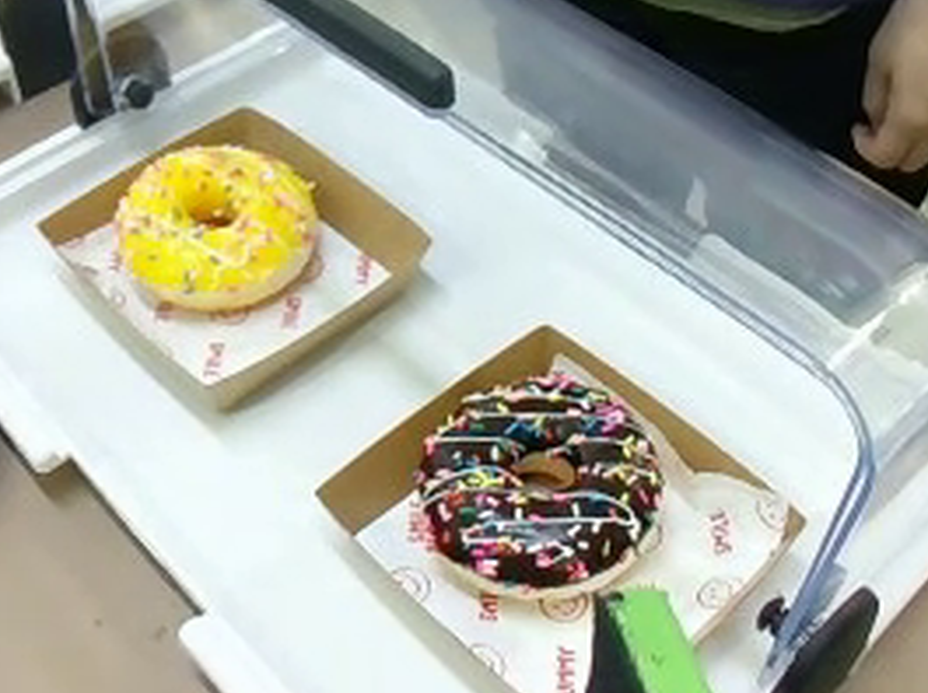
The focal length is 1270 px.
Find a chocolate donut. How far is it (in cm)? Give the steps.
Pixel: (544, 481)
Edge pixels: (425, 520), (654, 455)
Apparent span = √((654 − 425)² + (520 − 455)²) = 238 px
Actual span ≈ 9.1 cm
Depth = focal length × actual span / apparent span = 1270 × 9.1 / 238 = 48.6 cm
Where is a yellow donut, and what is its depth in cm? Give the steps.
Pixel: (215, 218)
Edge pixels: (120, 229), (313, 229)
Apparent span = 313 − 120 = 193 px
Actual span ≈ 8.9 cm
Depth = focal length × actual span / apparent span = 1270 × 8.9 / 193 = 58.6 cm
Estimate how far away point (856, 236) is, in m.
0.355
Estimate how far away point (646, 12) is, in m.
0.801
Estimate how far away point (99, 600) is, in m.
0.485
